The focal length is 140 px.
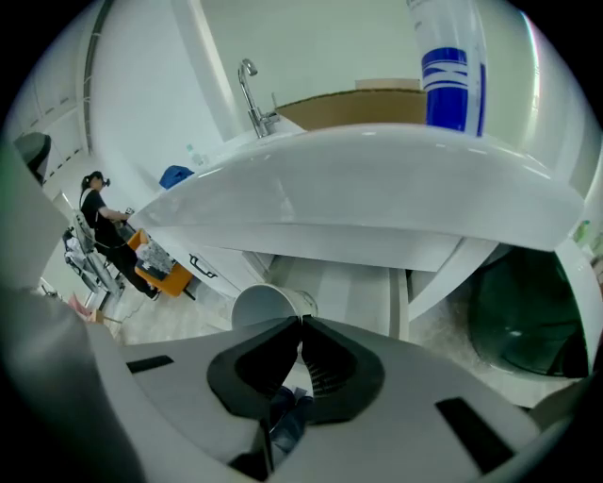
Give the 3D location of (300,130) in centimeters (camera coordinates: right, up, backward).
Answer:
(-0.3, 38.8, -39.2)

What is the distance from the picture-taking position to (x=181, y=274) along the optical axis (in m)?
0.915

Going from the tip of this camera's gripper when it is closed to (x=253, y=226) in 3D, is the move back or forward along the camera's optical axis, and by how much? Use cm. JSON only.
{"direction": "forward", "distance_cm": 7.2}

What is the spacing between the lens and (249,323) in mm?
134

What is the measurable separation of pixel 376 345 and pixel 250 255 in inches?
9.82

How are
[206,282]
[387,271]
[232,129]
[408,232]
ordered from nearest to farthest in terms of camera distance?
[408,232] < [387,271] < [232,129] < [206,282]

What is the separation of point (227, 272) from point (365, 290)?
38.2cm

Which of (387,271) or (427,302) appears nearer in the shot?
(427,302)

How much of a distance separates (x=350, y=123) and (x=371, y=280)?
27.9cm

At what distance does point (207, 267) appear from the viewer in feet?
1.475

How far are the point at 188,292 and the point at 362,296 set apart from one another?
1.355 meters

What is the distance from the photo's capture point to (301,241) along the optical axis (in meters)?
0.172

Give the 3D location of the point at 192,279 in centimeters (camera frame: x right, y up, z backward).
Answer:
(-102.8, -30.1, -114.2)

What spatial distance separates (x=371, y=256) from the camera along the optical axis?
151mm

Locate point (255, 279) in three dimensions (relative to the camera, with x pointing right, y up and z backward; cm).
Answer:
(-11.5, -8.1, -34.7)

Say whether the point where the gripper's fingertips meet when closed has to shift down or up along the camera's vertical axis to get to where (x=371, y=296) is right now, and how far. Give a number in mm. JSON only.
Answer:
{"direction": "down", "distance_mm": 46}

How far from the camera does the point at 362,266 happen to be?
309 millimetres

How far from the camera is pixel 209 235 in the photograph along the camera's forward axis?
246 millimetres

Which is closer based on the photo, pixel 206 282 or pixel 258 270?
pixel 258 270

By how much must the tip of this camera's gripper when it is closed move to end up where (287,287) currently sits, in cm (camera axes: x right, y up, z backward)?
(-2.4, -4.1, -22.5)

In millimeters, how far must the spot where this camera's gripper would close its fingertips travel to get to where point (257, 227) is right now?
117

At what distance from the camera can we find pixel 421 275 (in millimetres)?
173

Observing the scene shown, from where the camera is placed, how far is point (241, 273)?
35.1cm

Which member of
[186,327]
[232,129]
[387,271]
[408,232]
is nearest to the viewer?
[408,232]

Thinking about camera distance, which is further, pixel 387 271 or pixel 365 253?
pixel 387 271

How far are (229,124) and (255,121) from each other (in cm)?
31.9

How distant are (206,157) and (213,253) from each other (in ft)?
2.030
